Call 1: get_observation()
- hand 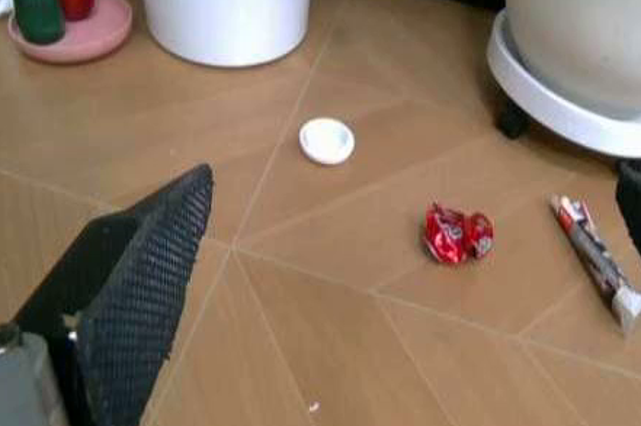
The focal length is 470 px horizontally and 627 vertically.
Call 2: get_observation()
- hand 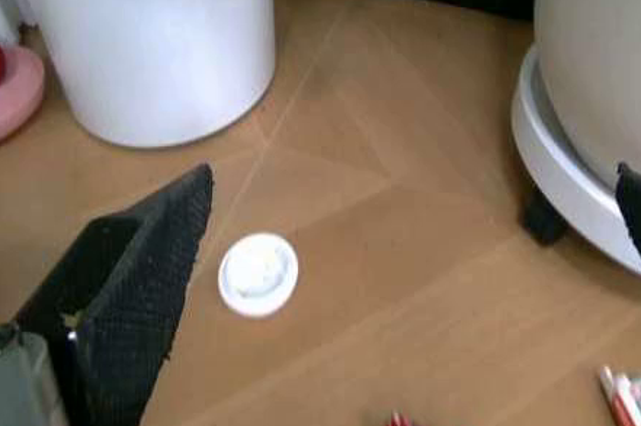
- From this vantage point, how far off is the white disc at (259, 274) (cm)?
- about 55.6 cm
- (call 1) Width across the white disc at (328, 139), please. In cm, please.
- about 9.7 cm
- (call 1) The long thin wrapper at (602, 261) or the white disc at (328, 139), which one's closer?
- the long thin wrapper
